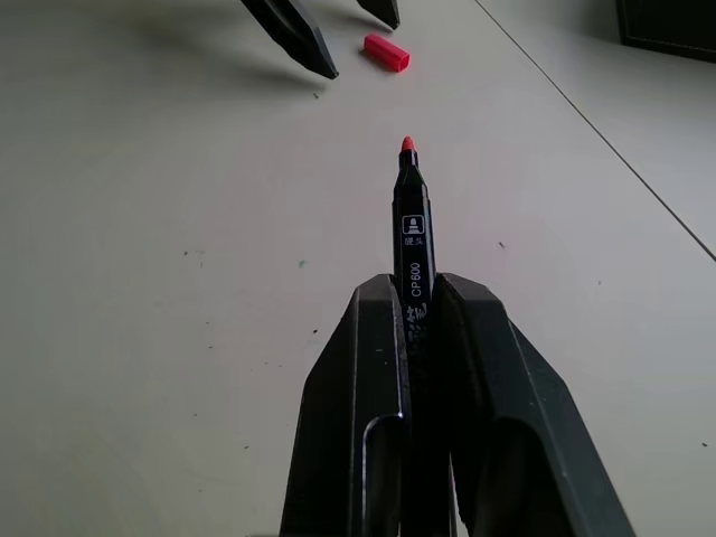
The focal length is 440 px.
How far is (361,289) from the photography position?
8.5cm

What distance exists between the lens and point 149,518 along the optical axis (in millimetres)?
145

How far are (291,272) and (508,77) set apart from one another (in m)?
0.212

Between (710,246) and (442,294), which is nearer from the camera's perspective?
(442,294)

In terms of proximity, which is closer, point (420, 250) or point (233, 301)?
point (420, 250)

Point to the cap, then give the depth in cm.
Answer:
[386, 52], 29.7 cm

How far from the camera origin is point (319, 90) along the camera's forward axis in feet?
0.912

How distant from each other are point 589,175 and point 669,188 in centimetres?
4.6

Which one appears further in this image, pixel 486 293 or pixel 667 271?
pixel 667 271

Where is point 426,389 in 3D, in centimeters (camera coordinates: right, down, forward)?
(1.3, 2.1, 7.7)

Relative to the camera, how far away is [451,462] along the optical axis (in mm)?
70

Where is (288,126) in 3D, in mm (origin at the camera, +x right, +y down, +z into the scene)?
(-37, -82, 257)

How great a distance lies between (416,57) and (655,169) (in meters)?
0.167

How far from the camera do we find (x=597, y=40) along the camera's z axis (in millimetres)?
330

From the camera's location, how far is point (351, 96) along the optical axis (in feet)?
0.905

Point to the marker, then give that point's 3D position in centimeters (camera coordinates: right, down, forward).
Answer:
(411, 212), at (1.3, -1.3, 10.1)

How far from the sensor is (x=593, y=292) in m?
0.208

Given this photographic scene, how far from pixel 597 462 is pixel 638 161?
0.856 feet

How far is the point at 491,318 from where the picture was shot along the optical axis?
0.071 meters
